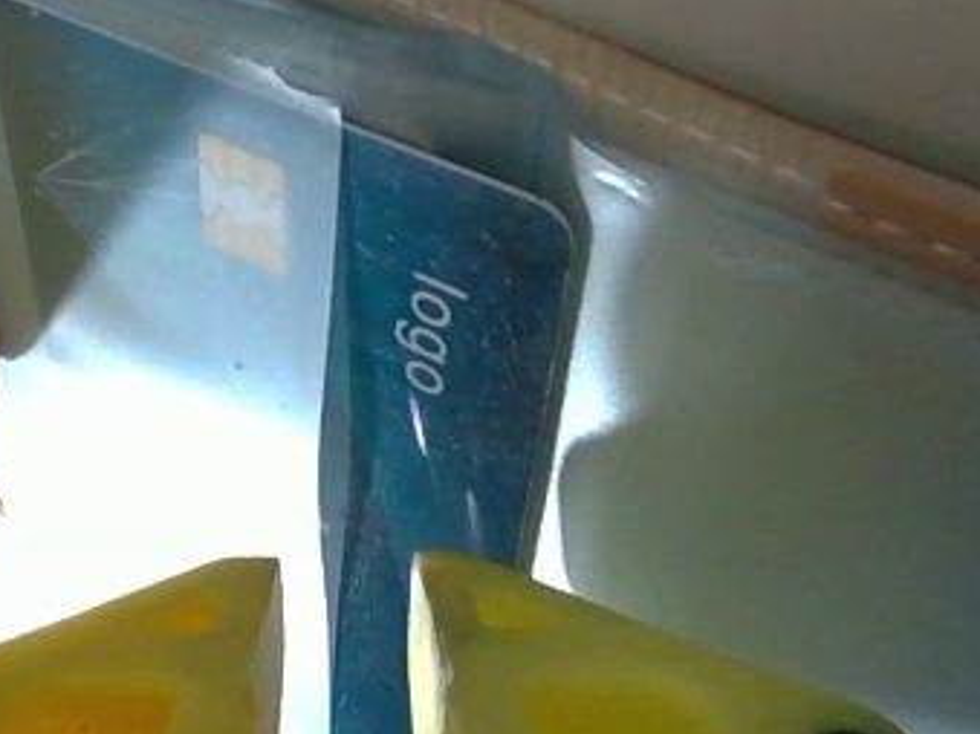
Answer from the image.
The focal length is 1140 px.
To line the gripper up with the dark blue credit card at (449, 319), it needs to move 0.007 m right.
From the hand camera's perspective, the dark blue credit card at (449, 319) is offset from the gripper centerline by 0.026 m up.
